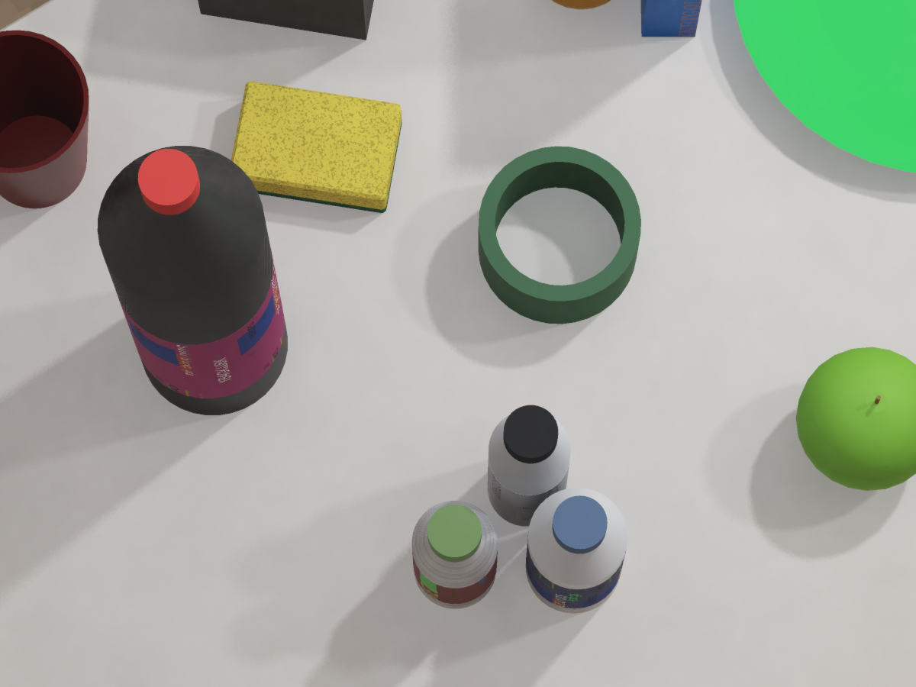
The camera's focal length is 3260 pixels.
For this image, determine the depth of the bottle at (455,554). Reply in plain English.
1.80 m or so.
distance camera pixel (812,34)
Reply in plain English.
Pixel (812,34) sits about 1.98 m away.
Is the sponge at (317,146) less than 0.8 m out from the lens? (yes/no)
No
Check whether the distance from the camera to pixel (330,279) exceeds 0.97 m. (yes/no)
Yes
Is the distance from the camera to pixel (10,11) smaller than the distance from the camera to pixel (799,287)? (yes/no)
No
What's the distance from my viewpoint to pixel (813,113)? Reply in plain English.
Estimated at 1.95 m.
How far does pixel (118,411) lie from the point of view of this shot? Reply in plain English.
Close to 1.92 m.
